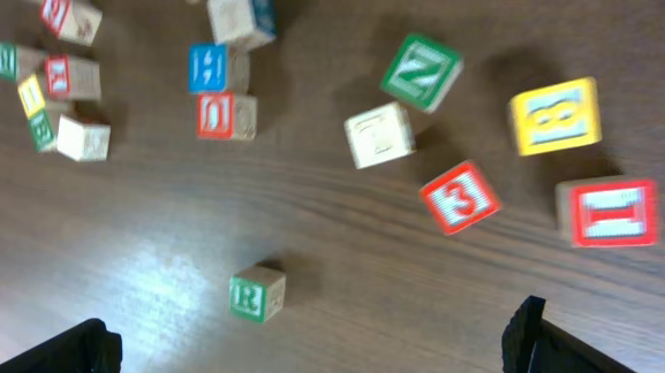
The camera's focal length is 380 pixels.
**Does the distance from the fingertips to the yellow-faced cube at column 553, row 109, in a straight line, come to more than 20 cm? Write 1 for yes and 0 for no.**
0

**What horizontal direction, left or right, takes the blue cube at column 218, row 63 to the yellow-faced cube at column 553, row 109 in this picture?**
right

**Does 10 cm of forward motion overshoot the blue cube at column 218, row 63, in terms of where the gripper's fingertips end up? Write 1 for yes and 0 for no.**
0

